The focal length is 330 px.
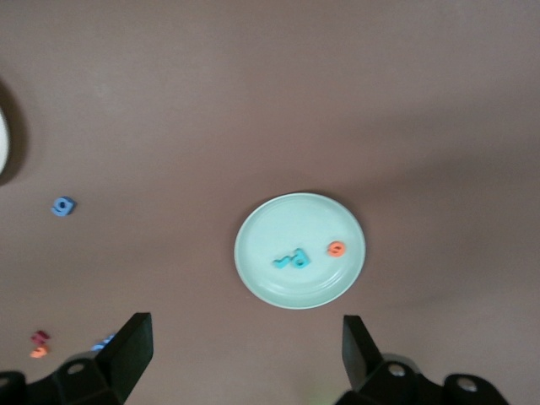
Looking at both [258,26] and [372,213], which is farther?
[372,213]

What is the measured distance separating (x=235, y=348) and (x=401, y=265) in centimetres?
32.8

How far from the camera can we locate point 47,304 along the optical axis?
1.869ft

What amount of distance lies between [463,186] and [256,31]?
0.370m

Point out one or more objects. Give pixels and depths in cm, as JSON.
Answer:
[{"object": "green plate", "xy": [278, 219], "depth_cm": 50.6}]

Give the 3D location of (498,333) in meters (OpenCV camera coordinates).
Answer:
(0.399, 0.229, 0.571)

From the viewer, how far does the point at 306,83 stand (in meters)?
0.443

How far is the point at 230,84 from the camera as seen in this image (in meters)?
0.446

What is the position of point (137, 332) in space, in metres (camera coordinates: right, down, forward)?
(-0.055, 0.053, 0.133)

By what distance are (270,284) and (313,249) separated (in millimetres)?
93

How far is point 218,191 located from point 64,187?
24.0 centimetres

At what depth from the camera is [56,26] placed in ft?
1.401

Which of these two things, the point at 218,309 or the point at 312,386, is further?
the point at 312,386

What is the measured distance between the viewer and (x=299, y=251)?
0.519m

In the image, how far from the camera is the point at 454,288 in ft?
1.779

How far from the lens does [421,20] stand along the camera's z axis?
1.362 feet

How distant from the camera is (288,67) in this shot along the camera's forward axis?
43.7 cm

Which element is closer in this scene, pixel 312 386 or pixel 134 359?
pixel 134 359
